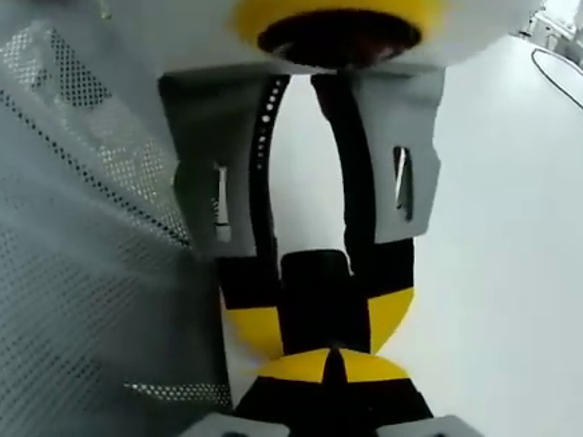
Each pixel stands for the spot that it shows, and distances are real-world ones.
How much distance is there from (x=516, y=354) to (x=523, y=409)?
0.04 meters

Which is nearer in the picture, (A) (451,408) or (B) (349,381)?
(B) (349,381)

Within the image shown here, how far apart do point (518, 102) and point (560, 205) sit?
0.19m

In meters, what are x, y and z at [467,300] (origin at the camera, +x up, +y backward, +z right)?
(-0.051, -0.144, 0.107)

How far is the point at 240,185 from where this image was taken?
0.284 ft

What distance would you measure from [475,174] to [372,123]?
0.18 m

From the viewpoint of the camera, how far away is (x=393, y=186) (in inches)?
3.54

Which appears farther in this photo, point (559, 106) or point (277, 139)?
point (559, 106)

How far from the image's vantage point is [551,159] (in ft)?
0.69

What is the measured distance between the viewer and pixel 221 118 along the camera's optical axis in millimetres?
75

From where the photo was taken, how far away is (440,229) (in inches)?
6.83

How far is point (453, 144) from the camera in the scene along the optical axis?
0.22 meters

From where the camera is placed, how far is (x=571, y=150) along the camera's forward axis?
22.2 centimetres

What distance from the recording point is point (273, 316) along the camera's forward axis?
0.358 feet

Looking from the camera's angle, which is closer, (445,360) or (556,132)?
(445,360)

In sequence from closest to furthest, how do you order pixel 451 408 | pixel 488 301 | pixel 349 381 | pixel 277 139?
pixel 349 381 → pixel 451 408 → pixel 488 301 → pixel 277 139

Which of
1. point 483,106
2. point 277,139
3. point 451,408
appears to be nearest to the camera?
point 451,408

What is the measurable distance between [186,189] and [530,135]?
0.35 meters

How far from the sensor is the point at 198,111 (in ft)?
0.24

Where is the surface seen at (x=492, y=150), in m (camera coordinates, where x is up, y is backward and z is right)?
(0.069, -0.217, 0.193)

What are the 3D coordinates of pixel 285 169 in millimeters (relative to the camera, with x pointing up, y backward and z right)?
(37, -211, -5)

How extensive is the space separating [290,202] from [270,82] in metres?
0.12

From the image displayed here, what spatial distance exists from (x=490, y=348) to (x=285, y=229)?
0.496 ft
